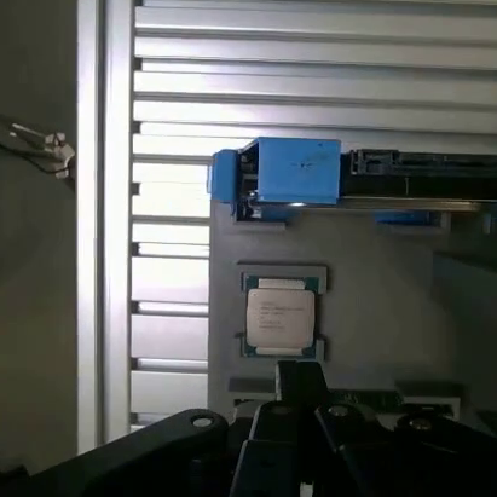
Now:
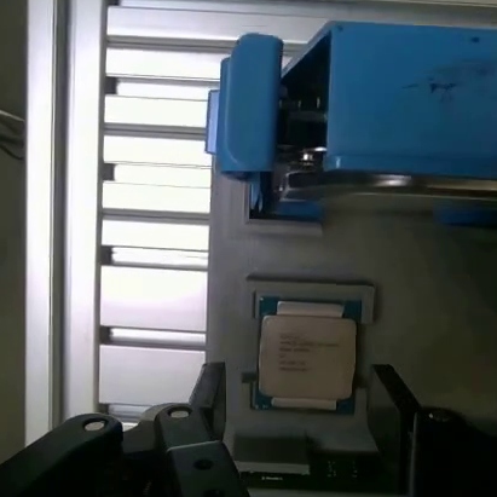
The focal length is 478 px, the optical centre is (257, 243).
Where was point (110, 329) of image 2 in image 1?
[138, 303]
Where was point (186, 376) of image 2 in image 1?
[196, 336]
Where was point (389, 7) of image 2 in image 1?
[336, 68]
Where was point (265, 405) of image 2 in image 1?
[251, 353]
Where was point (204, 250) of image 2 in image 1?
[206, 244]
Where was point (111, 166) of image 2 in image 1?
[138, 184]
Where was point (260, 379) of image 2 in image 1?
[247, 335]
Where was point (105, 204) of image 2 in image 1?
[134, 212]
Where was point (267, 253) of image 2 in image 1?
[251, 245]
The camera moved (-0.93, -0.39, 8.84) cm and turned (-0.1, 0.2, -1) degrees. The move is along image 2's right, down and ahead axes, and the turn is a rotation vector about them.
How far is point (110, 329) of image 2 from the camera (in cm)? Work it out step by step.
Same point in image 1: (138, 303)
Lens distortion: small
With the camera's turn undone = (138, 303) rotated by (0.1, -0.2, 1) degrees = (135, 300)
Disparity in y = 300 - 329 = -29 px
Pixels from centre = 300 - 243 = 57 px
Depth = (focal length * move down - pixels from centre * move ahead) / disparity = (478 * (-0.39) - 57 * 8.84) / (-29) = (-186.42 - 503.88) / (-29) = -690.3 / (-29) = 23.8 cm
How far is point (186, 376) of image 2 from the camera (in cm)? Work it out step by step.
Same point in image 1: (196, 336)
Lens distortion: small
With the camera's turn undone = (196, 336) rotated by (0.1, -0.2, 1) degrees = (193, 334)
Disparity in y = 334 - 376 = -42 px
Pixels from centre = 334 - 243 = 91 px
Depth = (focal length * move down - pixels from centre * move ahead) / disparity = (478 * (-0.39) - 91 * 8.84) / (-42) = (-186.42 - 804.44) / (-42) = -990.86 / (-42) = 23.6 cm
